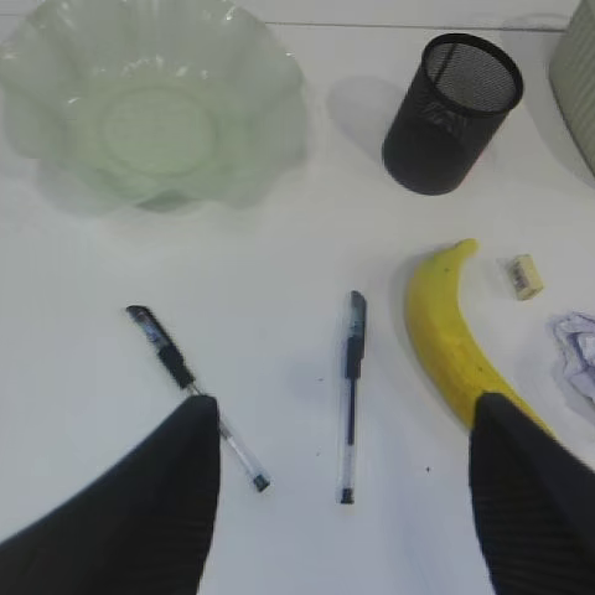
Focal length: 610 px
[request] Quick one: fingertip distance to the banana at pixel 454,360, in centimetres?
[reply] 31.1
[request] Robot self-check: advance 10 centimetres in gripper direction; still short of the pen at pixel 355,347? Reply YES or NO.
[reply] YES
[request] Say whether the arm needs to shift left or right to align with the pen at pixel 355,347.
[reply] right
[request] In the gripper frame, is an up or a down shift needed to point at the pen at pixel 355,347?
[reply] down
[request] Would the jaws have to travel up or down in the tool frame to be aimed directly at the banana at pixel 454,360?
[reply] down
